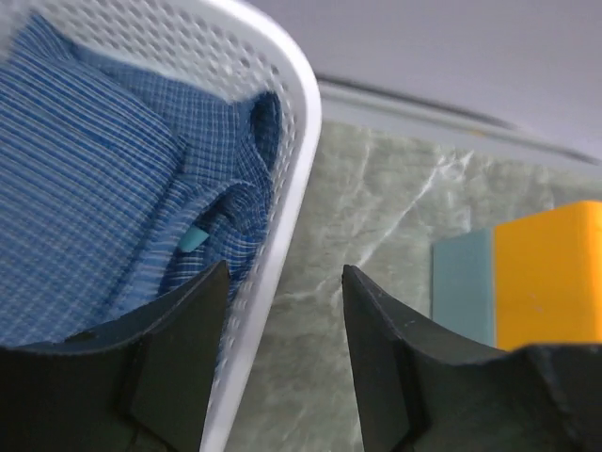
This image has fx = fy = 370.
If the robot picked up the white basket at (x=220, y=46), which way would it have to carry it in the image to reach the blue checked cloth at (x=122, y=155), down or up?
down

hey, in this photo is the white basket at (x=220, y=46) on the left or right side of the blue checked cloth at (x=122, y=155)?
right

